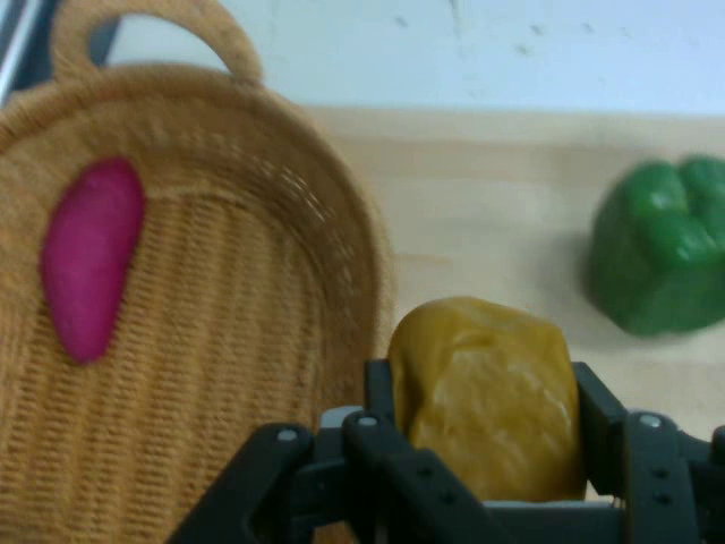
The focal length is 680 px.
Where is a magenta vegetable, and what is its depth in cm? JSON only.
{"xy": [92, 258], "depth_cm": 36.0}
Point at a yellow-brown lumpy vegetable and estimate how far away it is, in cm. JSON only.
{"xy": [489, 397], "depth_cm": 15.3}
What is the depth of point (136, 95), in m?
0.377
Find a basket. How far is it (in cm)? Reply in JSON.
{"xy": [250, 375], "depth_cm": 37.6}
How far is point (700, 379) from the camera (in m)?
0.350
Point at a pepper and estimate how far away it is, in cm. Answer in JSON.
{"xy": [663, 243], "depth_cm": 28.5}
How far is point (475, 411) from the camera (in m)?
0.152
